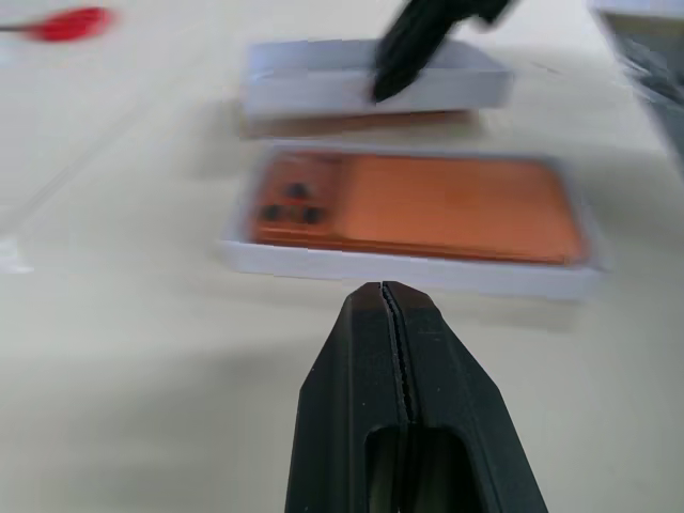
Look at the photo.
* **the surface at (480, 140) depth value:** 286 mm.
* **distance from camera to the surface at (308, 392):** 66 mm.
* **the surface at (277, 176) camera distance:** 238 mm.
